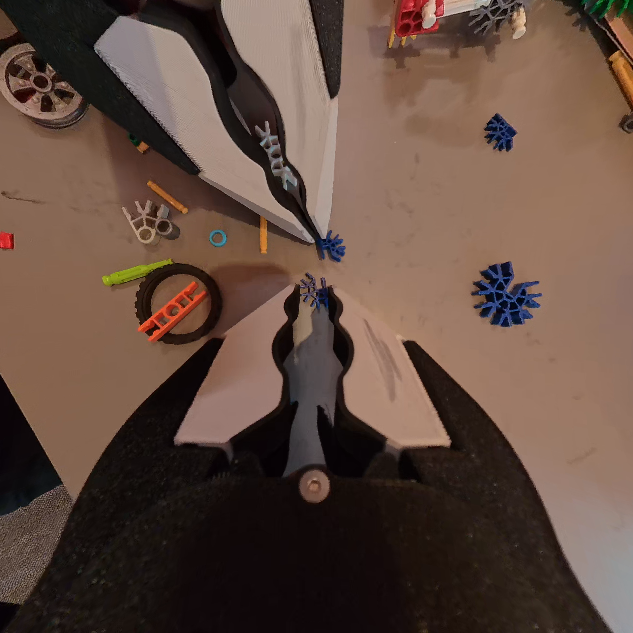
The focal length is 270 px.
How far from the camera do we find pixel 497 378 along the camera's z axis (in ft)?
0.521

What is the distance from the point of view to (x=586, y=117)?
0.541ft

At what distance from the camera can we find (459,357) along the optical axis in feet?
0.519

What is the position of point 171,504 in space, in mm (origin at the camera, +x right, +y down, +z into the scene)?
(-27, 34, 49)

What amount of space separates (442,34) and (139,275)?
23.1 centimetres

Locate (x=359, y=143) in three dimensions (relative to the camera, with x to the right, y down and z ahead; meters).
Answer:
(0.026, -0.104, 0.159)

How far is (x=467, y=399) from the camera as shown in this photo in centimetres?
7.4

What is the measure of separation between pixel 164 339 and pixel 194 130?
0.101 metres

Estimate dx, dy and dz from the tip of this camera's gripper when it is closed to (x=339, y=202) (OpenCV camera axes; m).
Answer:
(0.013, -0.053, 0.005)

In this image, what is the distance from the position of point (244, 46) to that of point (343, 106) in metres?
0.098

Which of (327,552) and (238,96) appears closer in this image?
(327,552)

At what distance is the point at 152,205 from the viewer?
14.8 centimetres

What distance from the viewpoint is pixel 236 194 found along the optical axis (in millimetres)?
115

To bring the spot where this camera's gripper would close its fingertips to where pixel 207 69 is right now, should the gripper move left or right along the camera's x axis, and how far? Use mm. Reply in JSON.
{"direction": "left", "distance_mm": 35}

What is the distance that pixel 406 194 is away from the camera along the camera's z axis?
0.160 metres

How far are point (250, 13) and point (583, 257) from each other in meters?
0.208

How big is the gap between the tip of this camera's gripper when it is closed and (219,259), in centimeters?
5.9

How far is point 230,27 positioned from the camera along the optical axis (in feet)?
0.252

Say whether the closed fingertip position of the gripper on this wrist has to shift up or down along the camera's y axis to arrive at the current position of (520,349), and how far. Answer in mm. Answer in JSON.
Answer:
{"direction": "down", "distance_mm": 35}

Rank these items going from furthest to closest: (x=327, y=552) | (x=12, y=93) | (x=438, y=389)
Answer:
(x=12, y=93), (x=438, y=389), (x=327, y=552)

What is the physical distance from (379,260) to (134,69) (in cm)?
12.8

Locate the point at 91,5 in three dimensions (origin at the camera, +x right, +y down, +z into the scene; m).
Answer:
(-0.060, -0.083, 0.071)

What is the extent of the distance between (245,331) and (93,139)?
0.155 meters

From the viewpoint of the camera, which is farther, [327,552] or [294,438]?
[294,438]

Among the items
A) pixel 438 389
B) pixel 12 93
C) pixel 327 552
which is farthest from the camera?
pixel 12 93

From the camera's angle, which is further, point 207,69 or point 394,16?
point 394,16

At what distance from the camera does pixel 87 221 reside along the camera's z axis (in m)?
0.150
